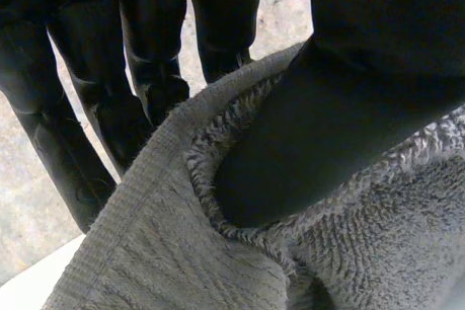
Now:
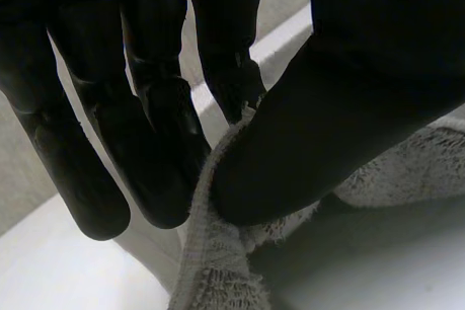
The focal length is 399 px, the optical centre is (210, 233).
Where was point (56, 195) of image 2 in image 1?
hidden
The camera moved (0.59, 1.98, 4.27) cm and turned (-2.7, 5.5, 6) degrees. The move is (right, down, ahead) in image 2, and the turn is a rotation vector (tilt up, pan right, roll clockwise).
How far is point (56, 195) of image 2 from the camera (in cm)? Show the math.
Same point in image 1: hidden, so can't triangulate
Depth by eye ≈ 64.6 cm
